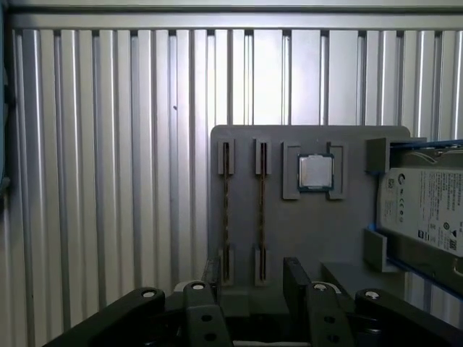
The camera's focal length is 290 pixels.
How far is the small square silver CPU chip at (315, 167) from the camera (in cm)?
29.0
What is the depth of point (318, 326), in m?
0.08
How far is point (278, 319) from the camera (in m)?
0.28
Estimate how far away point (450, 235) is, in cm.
19.8
